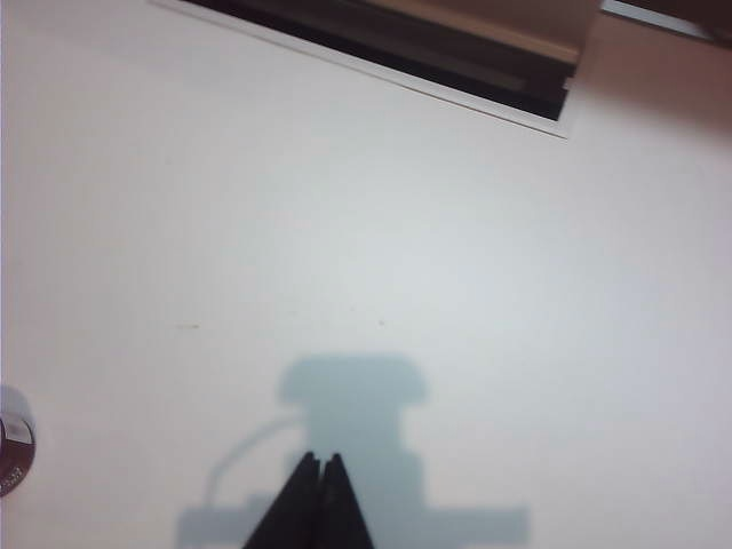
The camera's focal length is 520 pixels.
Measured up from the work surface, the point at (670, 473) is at zero centimetres.
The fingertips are twenty-four centimetres off the work surface.
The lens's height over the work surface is thirty-four centimetres.
